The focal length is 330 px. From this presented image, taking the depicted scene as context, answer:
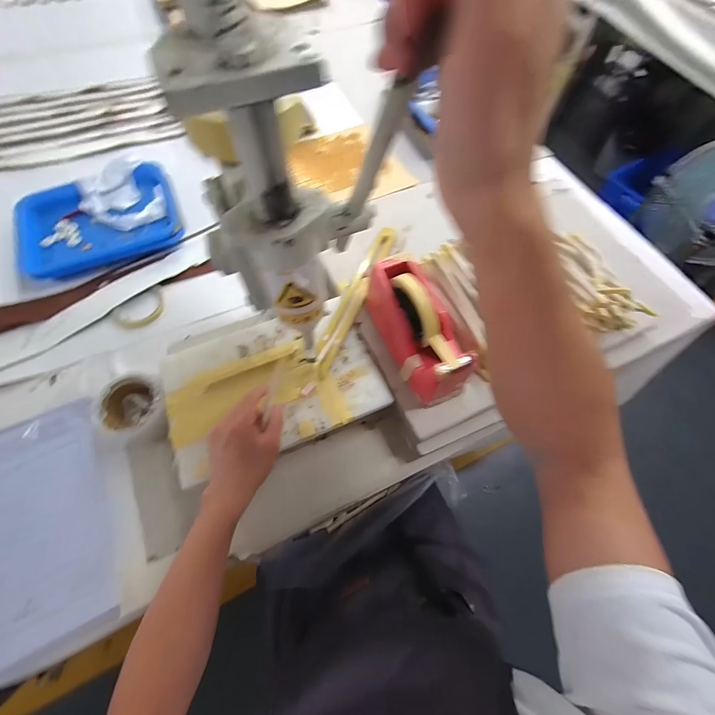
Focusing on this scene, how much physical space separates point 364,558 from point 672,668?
44.4 centimetres

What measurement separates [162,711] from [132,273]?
62.8 cm

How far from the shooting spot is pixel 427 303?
0.407 m

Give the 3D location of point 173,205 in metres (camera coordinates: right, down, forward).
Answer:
(-0.366, -0.303, 0.655)

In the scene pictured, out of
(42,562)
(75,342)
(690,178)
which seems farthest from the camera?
(690,178)

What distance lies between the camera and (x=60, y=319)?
565 mm

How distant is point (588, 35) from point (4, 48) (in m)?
1.982

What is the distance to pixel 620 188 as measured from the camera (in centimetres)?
149.9

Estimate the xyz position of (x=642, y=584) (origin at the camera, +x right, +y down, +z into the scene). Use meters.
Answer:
(0.180, 0.143, 0.207)

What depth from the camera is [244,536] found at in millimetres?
443

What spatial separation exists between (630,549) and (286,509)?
1.273ft

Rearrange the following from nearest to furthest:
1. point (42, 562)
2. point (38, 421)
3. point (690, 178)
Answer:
point (42, 562), point (38, 421), point (690, 178)

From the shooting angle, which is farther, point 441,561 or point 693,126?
point 693,126

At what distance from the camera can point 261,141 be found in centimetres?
19.4

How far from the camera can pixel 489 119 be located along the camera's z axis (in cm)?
13.3

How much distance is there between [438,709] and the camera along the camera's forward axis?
0.769 feet

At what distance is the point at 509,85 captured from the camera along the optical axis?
0.411ft

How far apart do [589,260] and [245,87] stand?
515 millimetres

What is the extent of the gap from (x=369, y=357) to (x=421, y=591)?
34.8 centimetres

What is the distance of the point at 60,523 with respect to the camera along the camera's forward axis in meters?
0.453

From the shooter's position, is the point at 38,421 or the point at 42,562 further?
the point at 38,421

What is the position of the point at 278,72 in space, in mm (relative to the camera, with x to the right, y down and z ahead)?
(-41, -148, 172)

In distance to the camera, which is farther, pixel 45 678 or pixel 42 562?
pixel 45 678
